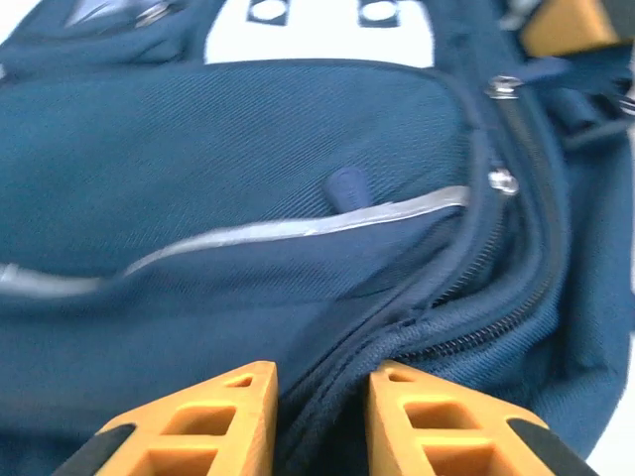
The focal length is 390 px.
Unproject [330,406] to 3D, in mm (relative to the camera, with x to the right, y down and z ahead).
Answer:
(4, 36, 83)

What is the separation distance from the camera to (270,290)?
0.121 m

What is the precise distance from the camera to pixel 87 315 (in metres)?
0.129

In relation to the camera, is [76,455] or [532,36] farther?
[532,36]

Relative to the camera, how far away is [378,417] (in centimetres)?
6.8

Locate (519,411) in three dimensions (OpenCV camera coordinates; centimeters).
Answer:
(3.5, 2.9, 6.6)

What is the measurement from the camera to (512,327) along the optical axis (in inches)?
3.66

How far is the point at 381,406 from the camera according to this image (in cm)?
6.9

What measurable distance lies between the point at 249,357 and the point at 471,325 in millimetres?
62

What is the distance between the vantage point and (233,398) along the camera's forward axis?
73 mm

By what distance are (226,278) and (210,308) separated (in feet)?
0.037

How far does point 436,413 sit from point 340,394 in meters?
0.020

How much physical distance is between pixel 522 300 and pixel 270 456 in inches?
2.75

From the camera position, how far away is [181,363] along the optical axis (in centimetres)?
11.7

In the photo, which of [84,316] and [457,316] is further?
[84,316]

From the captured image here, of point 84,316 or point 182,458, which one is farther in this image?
point 84,316

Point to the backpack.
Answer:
(249, 149)

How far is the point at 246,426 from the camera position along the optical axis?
63mm
